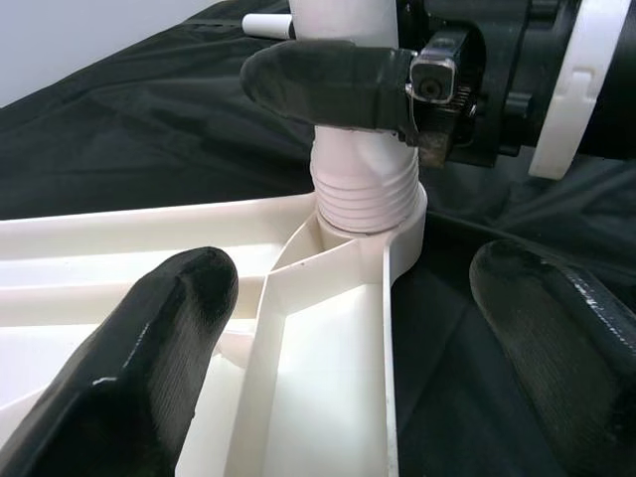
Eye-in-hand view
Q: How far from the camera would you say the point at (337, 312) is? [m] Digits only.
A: 0.200
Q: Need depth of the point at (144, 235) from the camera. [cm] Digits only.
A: 26.0
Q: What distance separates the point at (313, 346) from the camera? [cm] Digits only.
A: 19.0
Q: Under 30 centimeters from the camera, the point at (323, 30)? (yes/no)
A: yes
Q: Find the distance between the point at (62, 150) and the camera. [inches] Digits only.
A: 16.0
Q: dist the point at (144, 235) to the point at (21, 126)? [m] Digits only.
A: 0.349
